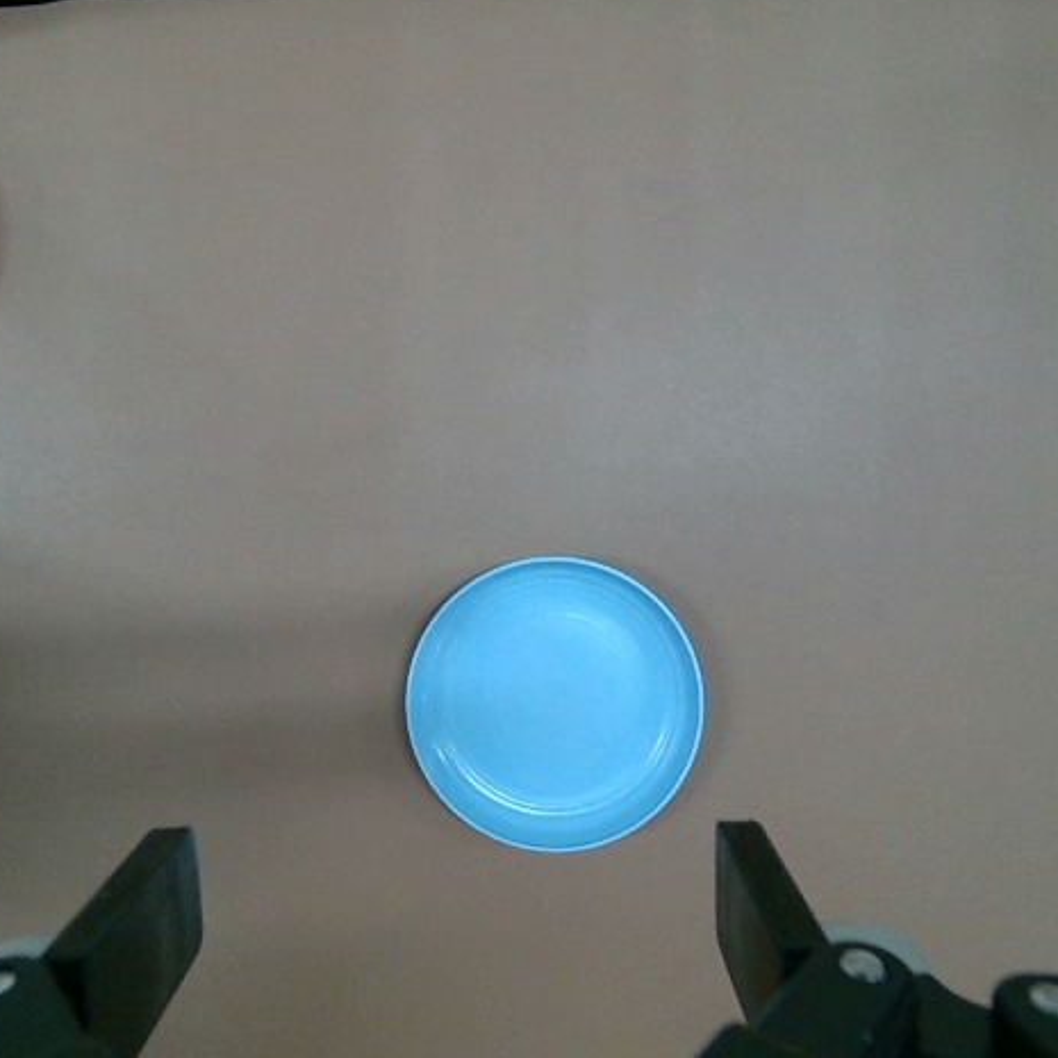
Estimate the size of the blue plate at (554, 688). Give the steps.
Real size: about 19.5 cm
Opposite edges: (408, 704), (701, 704)
Apparent size = 701 - 408 = 293 px
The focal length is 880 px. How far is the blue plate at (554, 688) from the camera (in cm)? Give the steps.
Distance = focal length * real size / apparent size = 880 * 19.5 / 293 = 58.6 cm
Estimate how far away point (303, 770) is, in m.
0.614
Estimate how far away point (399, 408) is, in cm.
60.4
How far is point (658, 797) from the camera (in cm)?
58.3
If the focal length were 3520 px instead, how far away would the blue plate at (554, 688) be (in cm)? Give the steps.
Distance = focal length * real size / apparent size = 3520 * 19.5 / 293 = 234.3 cm
